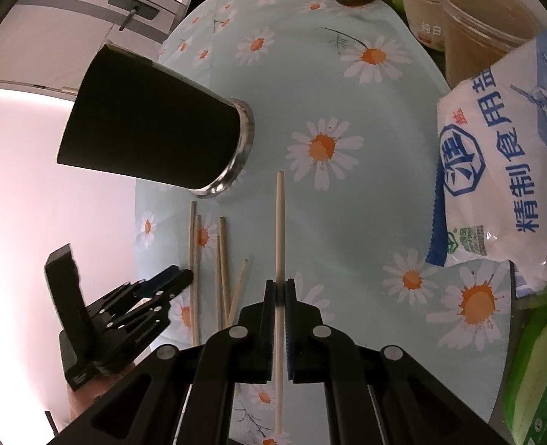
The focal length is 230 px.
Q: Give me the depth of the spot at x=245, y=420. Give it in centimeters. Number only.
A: 19.3
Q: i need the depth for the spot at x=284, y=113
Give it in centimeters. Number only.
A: 19.4
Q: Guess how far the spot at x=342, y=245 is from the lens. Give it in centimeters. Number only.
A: 15.6
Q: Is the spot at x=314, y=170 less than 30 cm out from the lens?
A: Yes.
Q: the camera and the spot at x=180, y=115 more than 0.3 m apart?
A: No.
